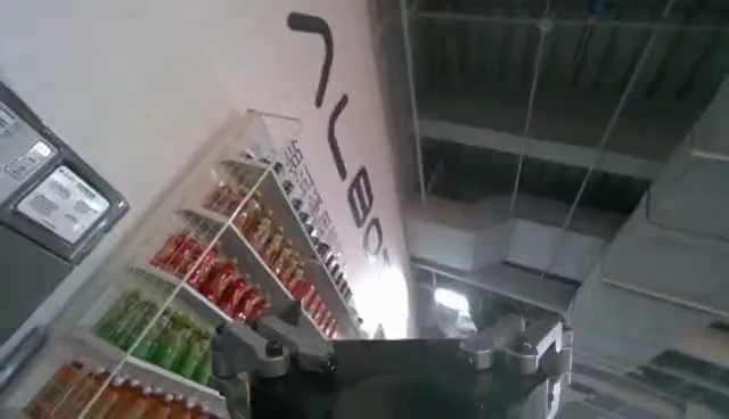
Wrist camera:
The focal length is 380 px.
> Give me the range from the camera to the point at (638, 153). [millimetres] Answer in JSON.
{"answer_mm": 3234}
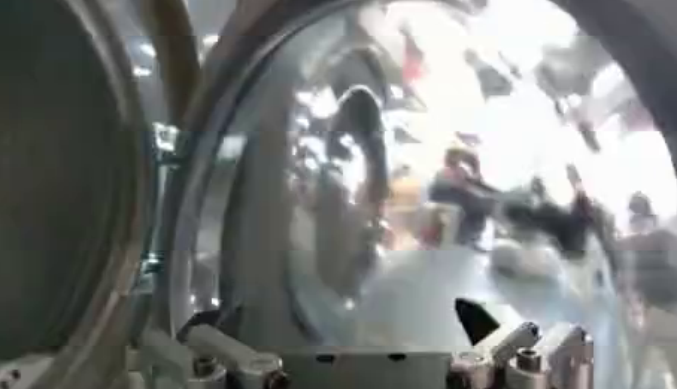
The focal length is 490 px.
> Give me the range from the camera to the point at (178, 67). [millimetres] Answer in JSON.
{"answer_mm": 464}
